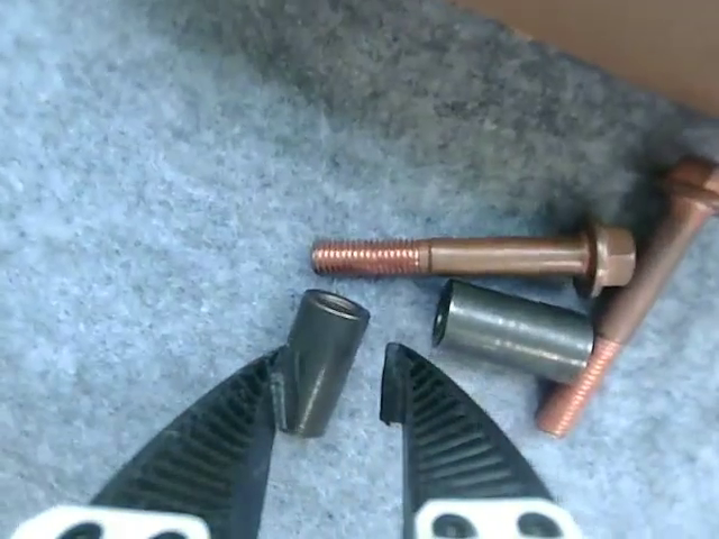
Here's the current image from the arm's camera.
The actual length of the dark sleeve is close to 0.034 meters.
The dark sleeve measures 0.016 meters across.
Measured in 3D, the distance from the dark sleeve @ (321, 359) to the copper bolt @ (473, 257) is 0.044 meters.
